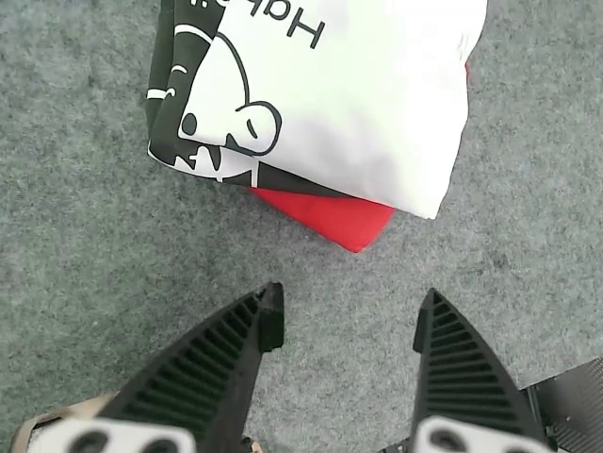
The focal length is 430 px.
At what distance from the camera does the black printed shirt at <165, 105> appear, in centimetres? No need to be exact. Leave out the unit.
22

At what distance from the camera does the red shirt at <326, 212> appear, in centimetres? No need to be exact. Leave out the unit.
25

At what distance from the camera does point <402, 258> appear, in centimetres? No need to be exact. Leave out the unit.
30

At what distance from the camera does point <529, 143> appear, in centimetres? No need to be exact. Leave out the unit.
33

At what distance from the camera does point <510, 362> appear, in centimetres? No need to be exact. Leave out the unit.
32

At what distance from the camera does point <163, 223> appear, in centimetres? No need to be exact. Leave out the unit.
26

